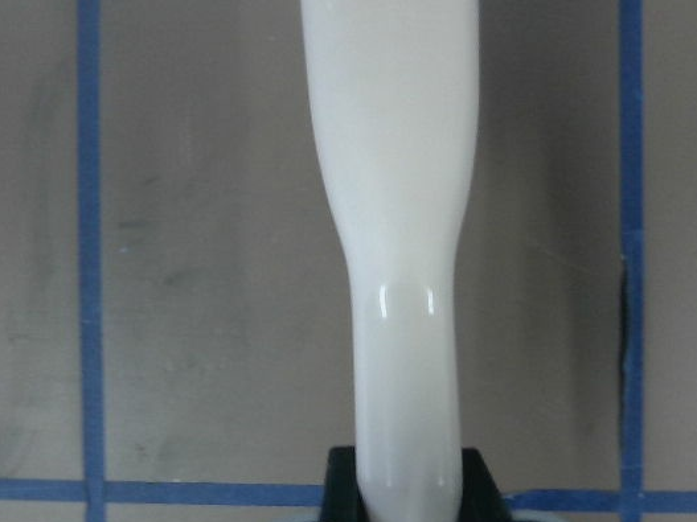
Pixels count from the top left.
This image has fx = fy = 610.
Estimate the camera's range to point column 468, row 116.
5.5 inches.
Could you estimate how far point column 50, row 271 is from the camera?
10.9 inches.
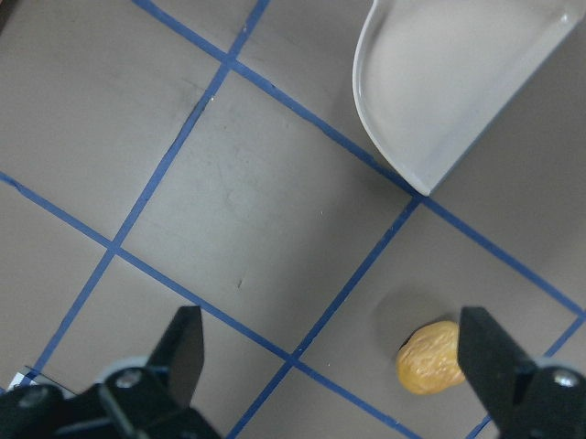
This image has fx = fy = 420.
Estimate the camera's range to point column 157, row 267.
18.1 inches.
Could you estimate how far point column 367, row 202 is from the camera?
17.9 inches.
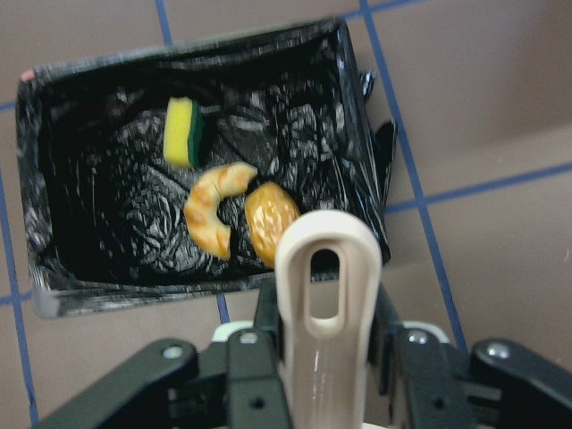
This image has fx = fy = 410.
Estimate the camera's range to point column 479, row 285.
17.4 inches.
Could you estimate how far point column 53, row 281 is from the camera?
15.0 inches.
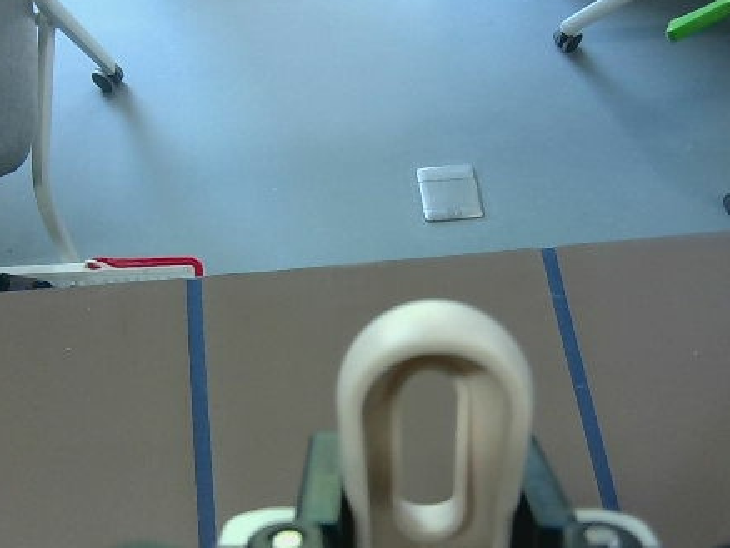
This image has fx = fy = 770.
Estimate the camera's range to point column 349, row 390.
4.9 inches.
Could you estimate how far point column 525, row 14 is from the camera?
71.3 inches.
